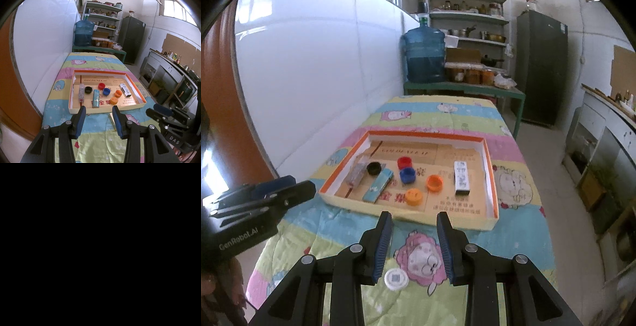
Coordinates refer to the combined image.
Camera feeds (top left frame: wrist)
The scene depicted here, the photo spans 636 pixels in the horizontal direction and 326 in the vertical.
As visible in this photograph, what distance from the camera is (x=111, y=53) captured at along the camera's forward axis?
2067mm

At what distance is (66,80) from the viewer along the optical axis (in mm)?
346

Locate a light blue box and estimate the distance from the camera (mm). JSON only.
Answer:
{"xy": [95, 99], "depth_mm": 273}

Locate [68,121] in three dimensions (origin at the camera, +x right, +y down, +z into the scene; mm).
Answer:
(-35, 39, 77)

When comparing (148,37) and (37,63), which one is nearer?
(37,63)

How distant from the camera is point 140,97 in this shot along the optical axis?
1.042ft

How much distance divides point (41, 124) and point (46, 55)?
25.2 cm

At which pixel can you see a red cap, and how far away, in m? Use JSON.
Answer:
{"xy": [101, 86], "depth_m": 0.339}

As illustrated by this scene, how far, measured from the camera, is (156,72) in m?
1.116

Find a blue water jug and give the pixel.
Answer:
(84, 34)

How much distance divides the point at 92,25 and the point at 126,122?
1.121 metres

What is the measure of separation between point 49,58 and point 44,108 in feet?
0.652

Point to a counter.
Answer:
[169, 70]

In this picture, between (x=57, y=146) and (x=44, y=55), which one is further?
(x=44, y=55)

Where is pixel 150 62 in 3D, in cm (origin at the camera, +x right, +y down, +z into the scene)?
(101.2, -49.2, 124.0)

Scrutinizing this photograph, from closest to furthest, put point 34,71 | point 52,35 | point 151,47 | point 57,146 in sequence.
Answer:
point 57,146 → point 34,71 → point 52,35 → point 151,47

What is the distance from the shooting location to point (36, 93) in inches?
6.90

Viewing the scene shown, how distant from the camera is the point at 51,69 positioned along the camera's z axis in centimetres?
29.4

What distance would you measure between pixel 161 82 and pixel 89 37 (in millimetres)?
1472

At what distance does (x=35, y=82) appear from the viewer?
0.171 meters

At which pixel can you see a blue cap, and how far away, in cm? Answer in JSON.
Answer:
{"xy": [106, 91], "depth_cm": 32.3}

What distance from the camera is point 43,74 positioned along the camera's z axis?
0.223 m

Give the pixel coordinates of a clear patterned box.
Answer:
(81, 92)
